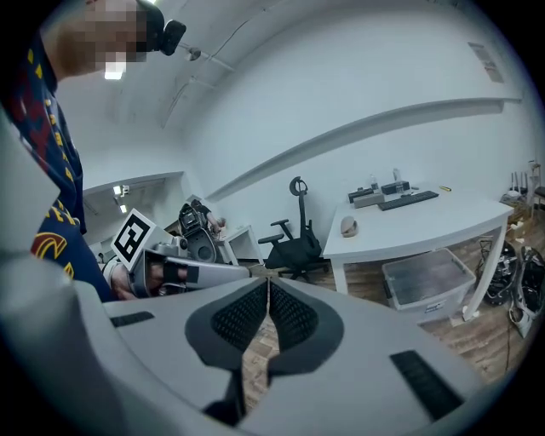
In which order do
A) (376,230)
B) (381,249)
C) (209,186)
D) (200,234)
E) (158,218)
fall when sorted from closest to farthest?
(381,249), (376,230), (200,234), (209,186), (158,218)

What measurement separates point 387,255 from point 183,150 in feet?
10.764

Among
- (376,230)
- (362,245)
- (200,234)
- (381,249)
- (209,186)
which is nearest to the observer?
(381,249)

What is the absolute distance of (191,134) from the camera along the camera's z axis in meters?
2.038

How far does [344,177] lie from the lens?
1.208 meters

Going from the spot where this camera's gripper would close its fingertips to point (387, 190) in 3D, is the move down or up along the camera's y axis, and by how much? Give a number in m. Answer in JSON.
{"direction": "up", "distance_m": 0.268}

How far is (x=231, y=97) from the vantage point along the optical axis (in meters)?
1.384

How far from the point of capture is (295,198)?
1574mm

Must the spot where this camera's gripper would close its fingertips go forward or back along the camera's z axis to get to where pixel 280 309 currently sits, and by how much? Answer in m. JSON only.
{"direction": "back", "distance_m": 0.021}

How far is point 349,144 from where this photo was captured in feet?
3.527

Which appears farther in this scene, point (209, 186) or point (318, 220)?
point (209, 186)

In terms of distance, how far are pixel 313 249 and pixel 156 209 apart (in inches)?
257.14

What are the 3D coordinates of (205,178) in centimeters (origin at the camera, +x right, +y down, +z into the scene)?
(-122.2, -66.0, 217.6)

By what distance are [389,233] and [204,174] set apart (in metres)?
2.573

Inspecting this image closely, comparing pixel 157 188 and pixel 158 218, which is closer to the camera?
pixel 157 188

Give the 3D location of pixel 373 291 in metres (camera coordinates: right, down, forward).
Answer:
(0.892, 0.683, 0.857)

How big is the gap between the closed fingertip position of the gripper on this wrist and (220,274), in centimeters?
5.5

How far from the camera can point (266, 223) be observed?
6.315 ft

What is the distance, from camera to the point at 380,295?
787 mm

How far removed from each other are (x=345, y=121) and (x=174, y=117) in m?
2.750

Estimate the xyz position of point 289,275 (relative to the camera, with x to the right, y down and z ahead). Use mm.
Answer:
(221, 758, 1492)

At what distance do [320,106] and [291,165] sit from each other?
70.2cm

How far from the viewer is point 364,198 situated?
2.877 ft

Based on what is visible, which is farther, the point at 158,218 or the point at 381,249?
the point at 158,218

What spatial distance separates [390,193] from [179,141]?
3486mm

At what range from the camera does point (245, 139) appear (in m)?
1.503

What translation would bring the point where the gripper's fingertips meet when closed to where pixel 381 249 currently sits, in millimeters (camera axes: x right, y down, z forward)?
(417, 78, 284)
